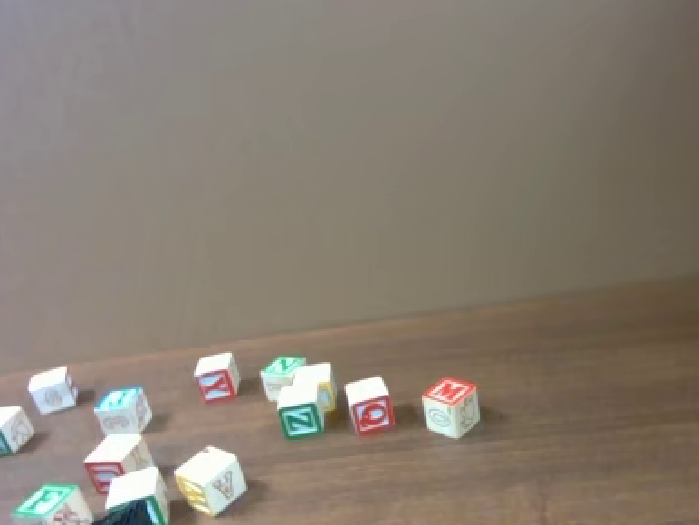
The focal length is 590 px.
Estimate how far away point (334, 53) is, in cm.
53.1
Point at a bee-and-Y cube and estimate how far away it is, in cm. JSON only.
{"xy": [0, 431], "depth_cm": 48.2}
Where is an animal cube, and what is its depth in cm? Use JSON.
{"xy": [210, 478], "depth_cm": 38.1}
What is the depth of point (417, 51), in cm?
53.3
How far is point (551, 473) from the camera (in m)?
0.383
